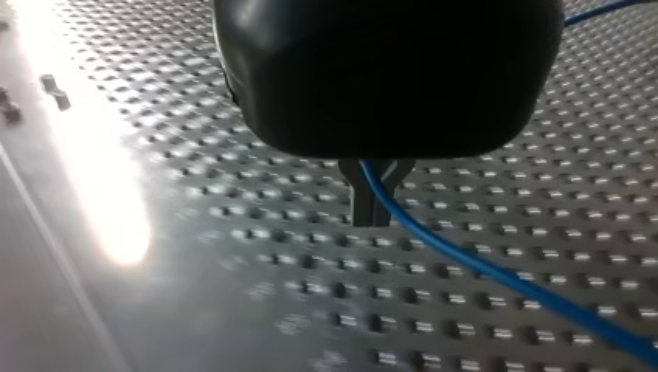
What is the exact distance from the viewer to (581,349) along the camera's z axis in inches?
6.60

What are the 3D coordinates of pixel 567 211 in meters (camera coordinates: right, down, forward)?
(0.111, 0.005, 0.225)

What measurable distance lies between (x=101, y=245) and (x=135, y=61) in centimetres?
19.5

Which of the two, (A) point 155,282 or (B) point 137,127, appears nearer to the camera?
(A) point 155,282

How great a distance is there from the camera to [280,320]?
0.18m

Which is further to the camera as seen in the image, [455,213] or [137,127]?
[137,127]

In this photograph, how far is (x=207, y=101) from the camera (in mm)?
304

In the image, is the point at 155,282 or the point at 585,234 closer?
the point at 155,282

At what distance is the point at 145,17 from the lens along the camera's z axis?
420 mm

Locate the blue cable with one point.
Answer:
[497,275]

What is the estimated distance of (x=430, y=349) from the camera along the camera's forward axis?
16.7 centimetres

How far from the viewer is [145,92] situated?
12.32 inches

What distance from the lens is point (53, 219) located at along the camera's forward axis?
0.22 metres

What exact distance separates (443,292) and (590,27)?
1.163 ft

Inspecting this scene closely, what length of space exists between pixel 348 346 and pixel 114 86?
0.25m

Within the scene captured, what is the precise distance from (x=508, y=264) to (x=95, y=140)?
8.93 inches

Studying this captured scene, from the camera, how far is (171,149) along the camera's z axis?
0.856ft

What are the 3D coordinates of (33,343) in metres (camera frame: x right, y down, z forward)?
(-0.107, 0.051, 0.167)
